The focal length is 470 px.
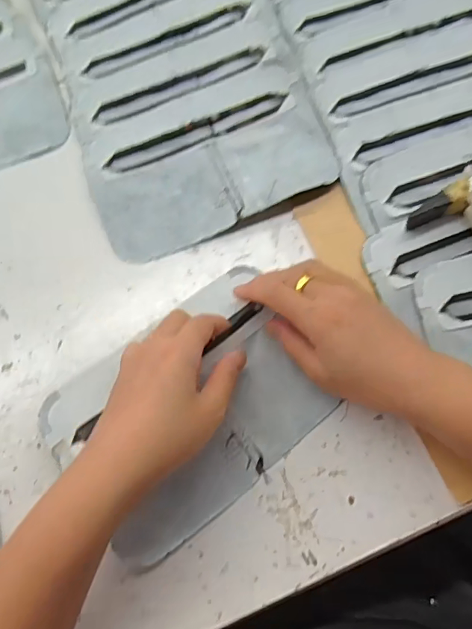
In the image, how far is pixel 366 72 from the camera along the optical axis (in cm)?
41.1

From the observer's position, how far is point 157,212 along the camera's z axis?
385 millimetres

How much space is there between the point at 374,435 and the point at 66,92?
384mm

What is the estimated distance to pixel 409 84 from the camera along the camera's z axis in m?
0.405

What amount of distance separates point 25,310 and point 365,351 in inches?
10.09

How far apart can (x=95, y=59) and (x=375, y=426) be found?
0.395m

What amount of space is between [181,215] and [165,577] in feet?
0.856

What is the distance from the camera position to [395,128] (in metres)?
0.394

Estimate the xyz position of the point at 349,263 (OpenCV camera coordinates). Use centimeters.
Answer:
(8.7, -4.0, 36.5)

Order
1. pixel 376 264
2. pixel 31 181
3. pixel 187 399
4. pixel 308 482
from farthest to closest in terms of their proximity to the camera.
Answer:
pixel 31 181 > pixel 376 264 > pixel 308 482 > pixel 187 399

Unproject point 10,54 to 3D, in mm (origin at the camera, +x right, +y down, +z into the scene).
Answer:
(-205, -236, 429)

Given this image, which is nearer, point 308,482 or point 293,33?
point 308,482

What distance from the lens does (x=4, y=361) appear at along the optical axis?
1.158 feet

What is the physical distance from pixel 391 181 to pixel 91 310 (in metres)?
0.259

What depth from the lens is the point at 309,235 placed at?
1.235 feet

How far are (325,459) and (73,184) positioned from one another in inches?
11.67

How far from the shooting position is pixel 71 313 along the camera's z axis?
36.4 centimetres

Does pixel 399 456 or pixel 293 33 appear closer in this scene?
pixel 399 456

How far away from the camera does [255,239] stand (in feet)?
1.234

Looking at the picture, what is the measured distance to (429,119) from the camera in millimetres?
395

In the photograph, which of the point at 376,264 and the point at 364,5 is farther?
the point at 364,5

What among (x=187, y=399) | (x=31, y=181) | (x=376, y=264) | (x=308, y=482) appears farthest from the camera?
(x=31, y=181)

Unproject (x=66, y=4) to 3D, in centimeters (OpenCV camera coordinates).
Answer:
(-16.1, -29.3, 44.7)
